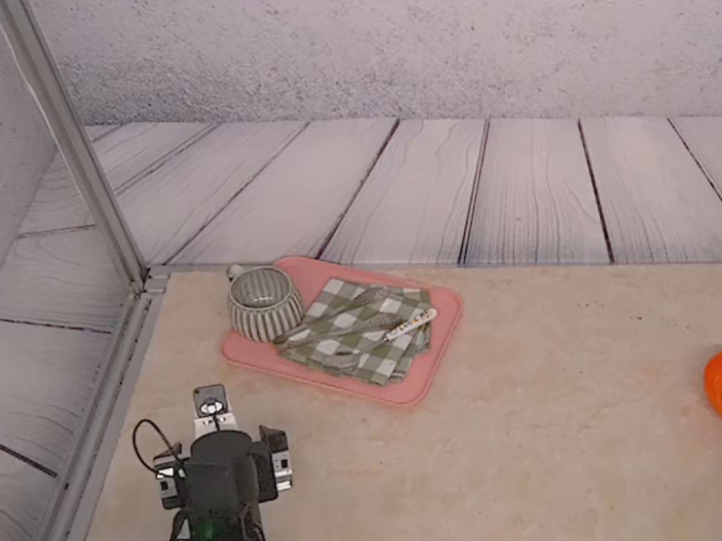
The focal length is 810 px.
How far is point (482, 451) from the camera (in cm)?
103.2
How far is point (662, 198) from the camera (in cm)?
117.7
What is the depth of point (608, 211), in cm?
120.3
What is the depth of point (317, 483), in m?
1.00
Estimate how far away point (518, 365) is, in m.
1.12
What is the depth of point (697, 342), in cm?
114.9
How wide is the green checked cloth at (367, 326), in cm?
17.9
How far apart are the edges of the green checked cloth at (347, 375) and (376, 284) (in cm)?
15.2
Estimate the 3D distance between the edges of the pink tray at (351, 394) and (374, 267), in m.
0.22
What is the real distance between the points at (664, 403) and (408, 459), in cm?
34.9
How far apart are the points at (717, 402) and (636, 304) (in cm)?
21.8
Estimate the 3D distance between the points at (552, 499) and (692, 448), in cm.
19.8
